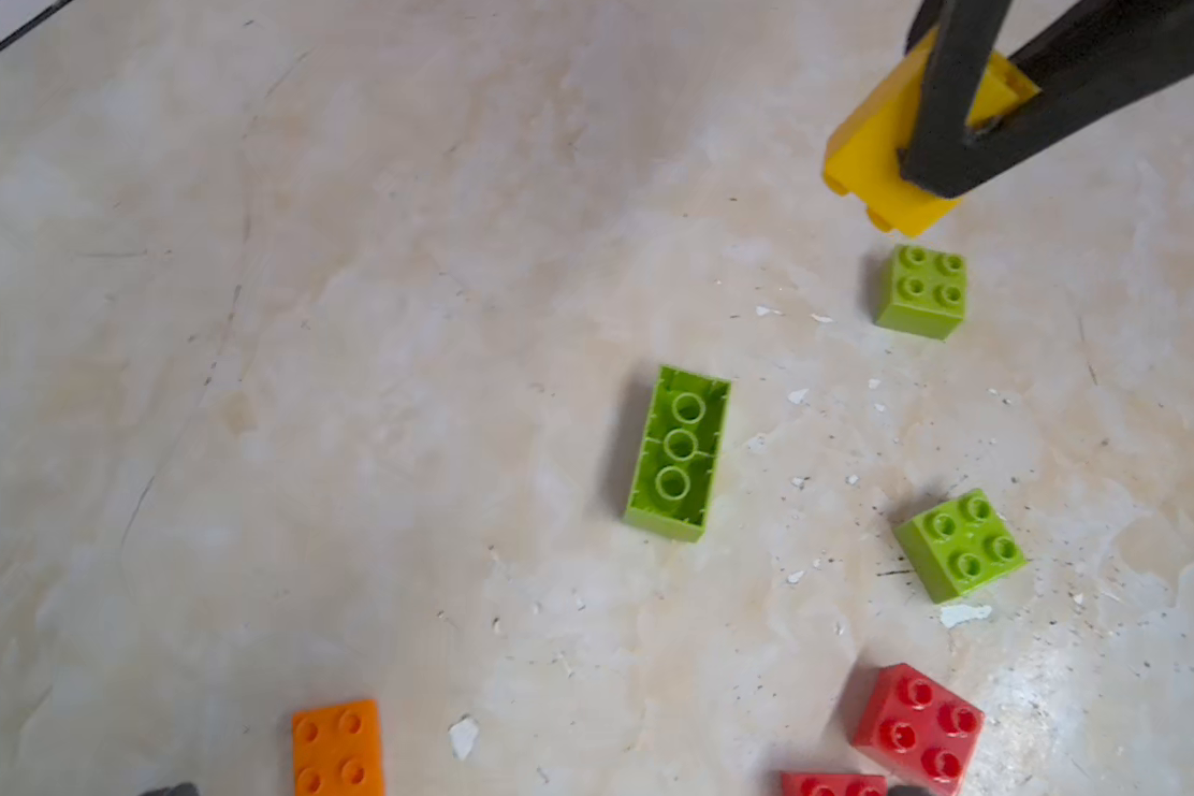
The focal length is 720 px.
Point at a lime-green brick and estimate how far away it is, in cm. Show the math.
Location: (684, 420)
Edges: (641, 445), (717, 463)
Span in pixels = √((717 − 641)² + (463 − 445)²) = 78 px
Physical span ≈ 3.2 cm
Distance from the camera = focal length × physical span ÷ span in pixels = 720 × 3.2 ÷ 78 = 29.5 cm
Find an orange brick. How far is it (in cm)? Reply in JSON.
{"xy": [340, 783], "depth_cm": 26.3}
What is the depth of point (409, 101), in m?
0.40
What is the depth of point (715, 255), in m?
0.36
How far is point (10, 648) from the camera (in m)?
0.29
